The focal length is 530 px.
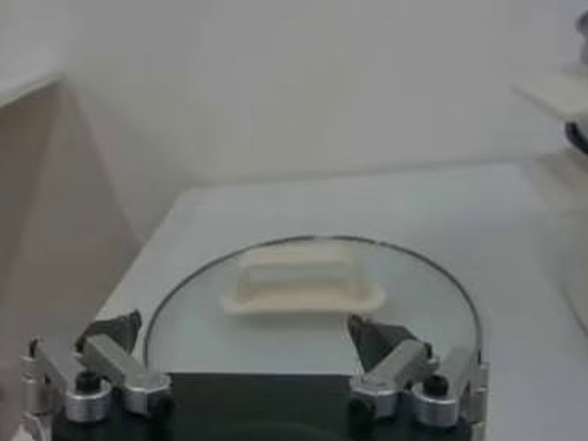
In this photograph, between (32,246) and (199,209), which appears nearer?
(199,209)

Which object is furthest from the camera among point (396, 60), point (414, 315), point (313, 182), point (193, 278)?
point (313, 182)

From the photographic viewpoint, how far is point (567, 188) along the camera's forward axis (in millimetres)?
345

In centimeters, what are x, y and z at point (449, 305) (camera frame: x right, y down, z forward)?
(12.8, 7.0, 46.5)

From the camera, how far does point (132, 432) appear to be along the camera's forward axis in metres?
0.139

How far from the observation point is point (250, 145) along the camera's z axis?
0.748 meters

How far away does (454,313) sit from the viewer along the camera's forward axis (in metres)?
0.456

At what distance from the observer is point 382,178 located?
0.727 meters

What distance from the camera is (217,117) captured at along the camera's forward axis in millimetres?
737

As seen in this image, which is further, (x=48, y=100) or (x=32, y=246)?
(x=32, y=246)

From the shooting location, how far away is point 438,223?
594 millimetres

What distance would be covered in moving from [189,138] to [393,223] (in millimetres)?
323

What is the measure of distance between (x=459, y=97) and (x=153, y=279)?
44.3cm

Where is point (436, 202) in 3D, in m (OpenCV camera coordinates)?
(0.163, -0.021, 0.641)

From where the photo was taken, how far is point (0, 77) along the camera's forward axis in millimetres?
738

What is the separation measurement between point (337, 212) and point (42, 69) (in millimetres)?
478

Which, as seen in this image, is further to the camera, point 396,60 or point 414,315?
point 396,60

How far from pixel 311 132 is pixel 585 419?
1.562 ft

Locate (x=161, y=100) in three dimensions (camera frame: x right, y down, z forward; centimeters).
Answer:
(-19.1, -17.2, 73.5)

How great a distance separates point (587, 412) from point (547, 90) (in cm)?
20.1

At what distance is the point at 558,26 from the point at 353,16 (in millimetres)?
236

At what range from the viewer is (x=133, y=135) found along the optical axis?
0.761 m

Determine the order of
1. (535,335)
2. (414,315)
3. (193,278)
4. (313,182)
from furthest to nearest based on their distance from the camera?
(313,182) → (193,278) → (414,315) → (535,335)
